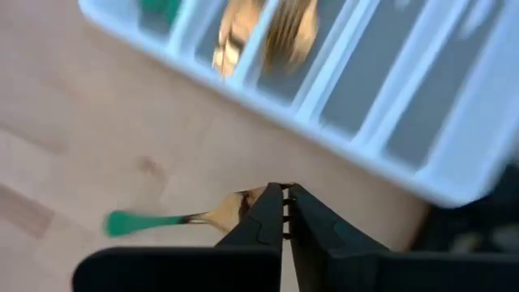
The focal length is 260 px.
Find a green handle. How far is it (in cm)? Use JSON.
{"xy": [125, 222], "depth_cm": 22.4}
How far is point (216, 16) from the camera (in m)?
0.219
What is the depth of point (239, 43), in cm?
21.0
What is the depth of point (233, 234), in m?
0.065
